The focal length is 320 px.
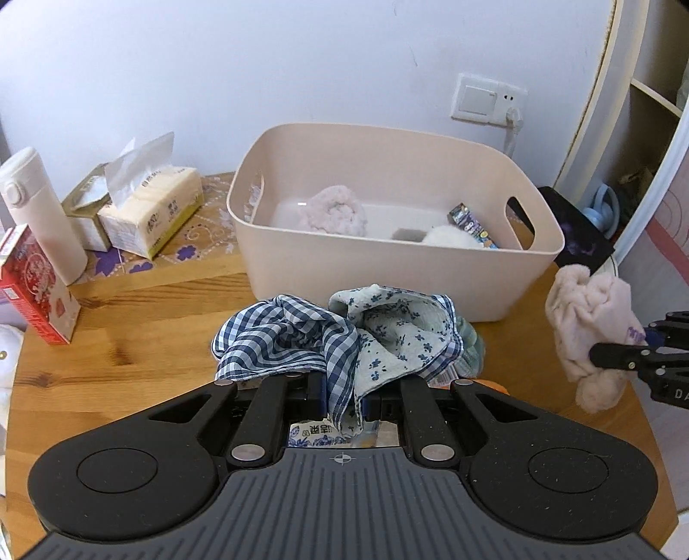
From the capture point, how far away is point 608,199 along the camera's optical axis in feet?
2.251

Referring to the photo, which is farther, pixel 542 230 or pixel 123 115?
pixel 123 115

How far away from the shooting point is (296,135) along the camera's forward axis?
345 millimetres

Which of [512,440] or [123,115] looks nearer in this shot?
[512,440]

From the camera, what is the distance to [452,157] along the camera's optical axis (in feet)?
1.191

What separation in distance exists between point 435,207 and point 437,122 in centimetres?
20.5

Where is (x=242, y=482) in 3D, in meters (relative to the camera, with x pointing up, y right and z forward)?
(-0.037, -0.019, 0.052)

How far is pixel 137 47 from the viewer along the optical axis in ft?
0.917

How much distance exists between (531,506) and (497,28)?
2.036 ft

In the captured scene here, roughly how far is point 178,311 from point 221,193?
0.210 metres

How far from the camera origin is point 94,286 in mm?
315

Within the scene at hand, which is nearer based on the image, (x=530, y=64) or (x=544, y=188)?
(x=530, y=64)

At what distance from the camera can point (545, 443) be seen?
0.189 feet

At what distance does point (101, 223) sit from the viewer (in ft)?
1.051

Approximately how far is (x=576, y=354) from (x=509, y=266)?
0.276 feet

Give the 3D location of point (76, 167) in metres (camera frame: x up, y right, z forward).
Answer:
(0.198, -0.439, 0.370)

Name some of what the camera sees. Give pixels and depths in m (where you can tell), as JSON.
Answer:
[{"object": "wooden table", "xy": [129, 328], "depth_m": 0.285}, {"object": "beige bin", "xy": [388, 259], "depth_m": 0.217}, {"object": "small printed pack", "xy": [472, 224]}, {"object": "red carton", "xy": [37, 287]}, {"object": "white flask", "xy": [41, 216]}, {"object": "bin stand tissue packs", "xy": [151, 211], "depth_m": 0.313}]

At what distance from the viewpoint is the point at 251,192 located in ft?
0.993
